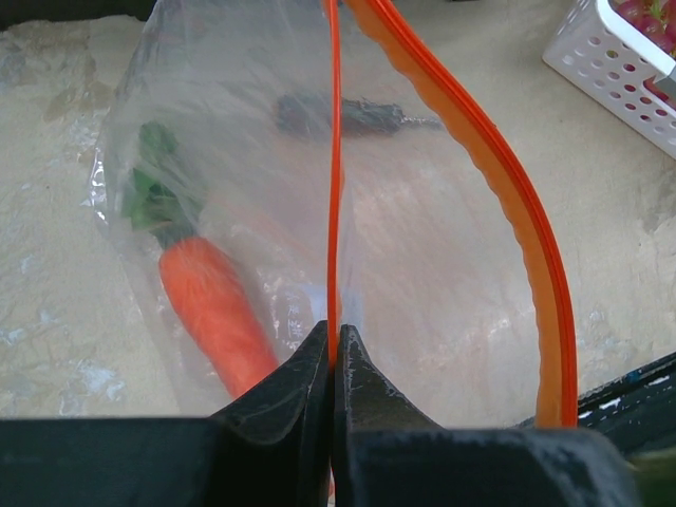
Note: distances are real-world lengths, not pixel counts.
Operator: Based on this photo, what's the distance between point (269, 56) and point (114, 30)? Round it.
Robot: 4 inches.
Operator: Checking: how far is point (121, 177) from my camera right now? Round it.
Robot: 12 inches.
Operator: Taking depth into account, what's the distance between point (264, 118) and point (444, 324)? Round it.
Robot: 8 inches.
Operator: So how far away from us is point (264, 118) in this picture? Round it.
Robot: 13 inches.
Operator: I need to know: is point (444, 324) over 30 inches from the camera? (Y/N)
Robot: N.
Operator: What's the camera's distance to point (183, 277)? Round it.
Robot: 12 inches.
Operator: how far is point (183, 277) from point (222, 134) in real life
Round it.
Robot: 4 inches.
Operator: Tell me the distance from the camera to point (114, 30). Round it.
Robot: 13 inches.
